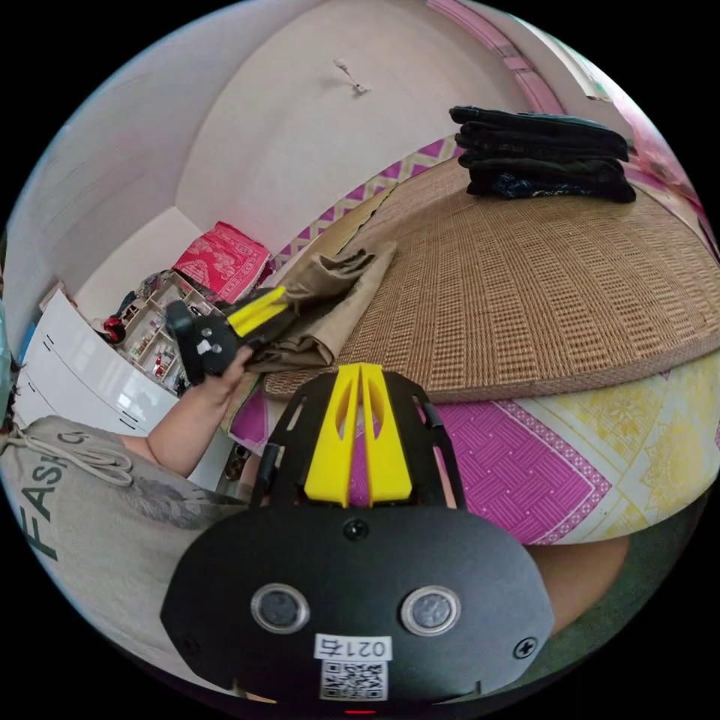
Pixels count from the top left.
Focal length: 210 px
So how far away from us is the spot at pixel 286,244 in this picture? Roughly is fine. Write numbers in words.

two hundred twenty-nine centimetres

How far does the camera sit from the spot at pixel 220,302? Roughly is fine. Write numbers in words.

two hundred twenty-two centimetres

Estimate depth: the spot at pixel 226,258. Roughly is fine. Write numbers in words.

two hundred sixteen centimetres

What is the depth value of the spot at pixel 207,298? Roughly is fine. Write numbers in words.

two hundred twenty-one centimetres

